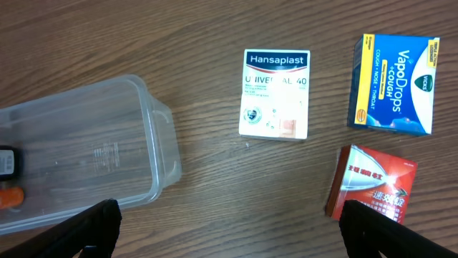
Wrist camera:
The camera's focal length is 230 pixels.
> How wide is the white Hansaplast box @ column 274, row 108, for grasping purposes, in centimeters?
about 7.8 cm
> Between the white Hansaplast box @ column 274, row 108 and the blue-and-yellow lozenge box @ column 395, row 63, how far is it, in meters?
about 0.150 m
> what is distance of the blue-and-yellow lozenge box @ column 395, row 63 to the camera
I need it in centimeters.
about 26.8 cm
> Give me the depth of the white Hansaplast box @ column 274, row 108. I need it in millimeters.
about 276 mm
